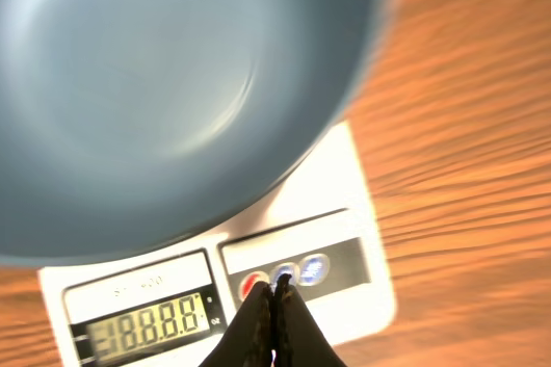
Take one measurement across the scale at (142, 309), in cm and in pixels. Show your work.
Actual size ≈ 15.1 cm
Edges: (51, 321), (374, 222)
Size in pixels = √((374 - 51)² + (321 - 222)²) = 338 px
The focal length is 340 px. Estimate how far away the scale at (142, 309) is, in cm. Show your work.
Depth = focal length × actual size / size in pixels = 340 × 15.1 / 338 = 15.2 cm
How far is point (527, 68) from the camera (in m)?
0.196
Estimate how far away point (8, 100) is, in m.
0.128
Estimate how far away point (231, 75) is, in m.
0.137
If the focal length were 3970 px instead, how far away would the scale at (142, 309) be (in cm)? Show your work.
Depth = focal length × actual size / size in pixels = 3970 × 15.1 / 338 = 177.4 cm
